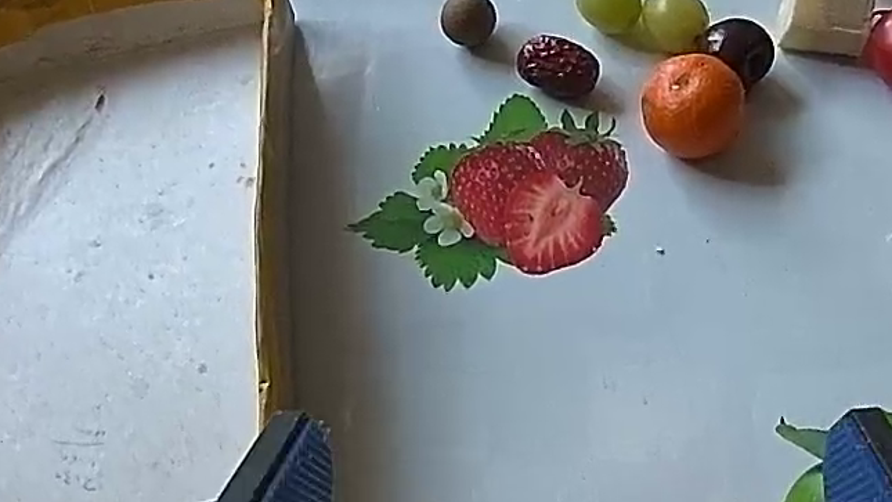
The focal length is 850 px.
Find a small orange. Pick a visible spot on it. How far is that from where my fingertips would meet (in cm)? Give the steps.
Where the fingertips would meet: at (574, 422), depth ≈ 13.1 cm
Small orange: at (690, 100), depth ≈ 27.7 cm
Forward = object depth − fingertip depth = 27.7 − 13.1 = 14.6 cm
Right of the fingertips ≈ 3.8 cm
Down from the fingertips ≈ -6.8 cm
Straight-line distance = √(forward² + right² + down²) = √(14.6² + 3.8² + (-6.8)²) = 16.5 cm
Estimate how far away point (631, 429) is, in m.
0.241
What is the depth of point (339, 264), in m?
0.276
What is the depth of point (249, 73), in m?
0.320
